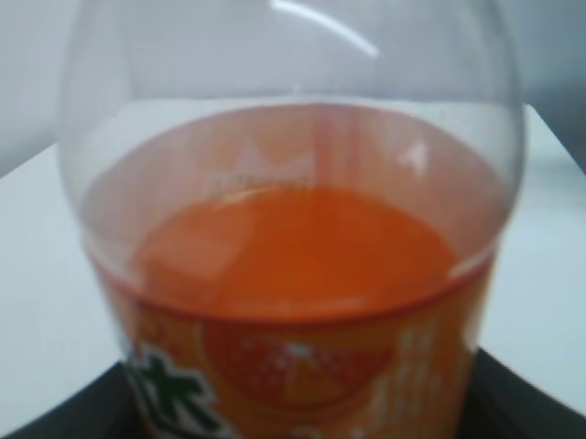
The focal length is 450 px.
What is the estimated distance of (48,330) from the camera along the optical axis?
0.260 meters

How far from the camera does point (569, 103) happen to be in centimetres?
56.4

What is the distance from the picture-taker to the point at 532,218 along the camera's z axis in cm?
34.3

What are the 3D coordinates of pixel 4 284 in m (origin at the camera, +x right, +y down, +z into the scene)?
(-0.189, 0.053, 0.297)

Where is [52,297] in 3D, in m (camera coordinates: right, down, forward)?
(-0.150, 0.058, 0.285)

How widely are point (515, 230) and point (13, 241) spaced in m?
0.372

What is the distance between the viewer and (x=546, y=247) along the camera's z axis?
31.2cm

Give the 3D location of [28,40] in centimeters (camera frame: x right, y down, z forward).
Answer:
(-29.3, -18.2, 50.3)

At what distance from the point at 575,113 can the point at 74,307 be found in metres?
0.594

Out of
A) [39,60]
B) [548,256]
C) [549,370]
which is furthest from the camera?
[39,60]

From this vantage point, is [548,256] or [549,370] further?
[548,256]

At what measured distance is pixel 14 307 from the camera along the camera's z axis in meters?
0.278

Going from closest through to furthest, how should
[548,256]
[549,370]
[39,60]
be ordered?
[549,370], [548,256], [39,60]

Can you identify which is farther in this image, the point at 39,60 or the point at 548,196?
the point at 39,60

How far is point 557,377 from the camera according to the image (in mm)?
224

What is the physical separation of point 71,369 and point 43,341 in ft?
0.104

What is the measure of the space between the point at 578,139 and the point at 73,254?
0.596 m

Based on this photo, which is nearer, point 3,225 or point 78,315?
point 78,315

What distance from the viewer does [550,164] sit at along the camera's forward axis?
41.7 cm

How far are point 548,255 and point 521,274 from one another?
3.2cm

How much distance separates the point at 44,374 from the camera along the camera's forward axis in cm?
23.3

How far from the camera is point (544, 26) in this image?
0.526 metres

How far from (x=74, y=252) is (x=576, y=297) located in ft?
1.082
